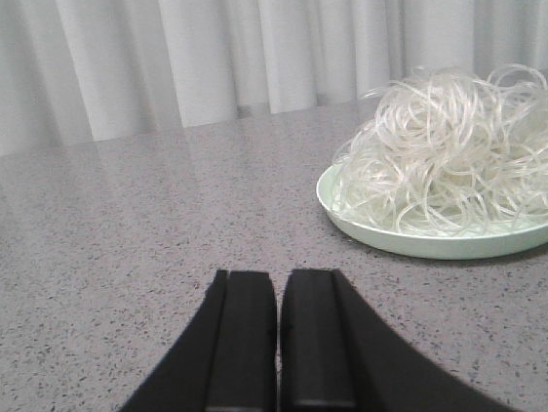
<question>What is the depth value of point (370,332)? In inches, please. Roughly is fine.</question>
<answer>Depth: 3in.</answer>
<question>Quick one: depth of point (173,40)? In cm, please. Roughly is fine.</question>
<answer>The depth is 65cm.</answer>
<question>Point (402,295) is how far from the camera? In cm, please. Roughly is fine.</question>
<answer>26cm from the camera.</answer>
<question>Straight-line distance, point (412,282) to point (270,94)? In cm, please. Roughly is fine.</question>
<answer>About 47cm.</answer>
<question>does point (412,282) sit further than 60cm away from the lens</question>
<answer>no</answer>
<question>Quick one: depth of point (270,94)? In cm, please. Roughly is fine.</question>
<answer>About 69cm.</answer>
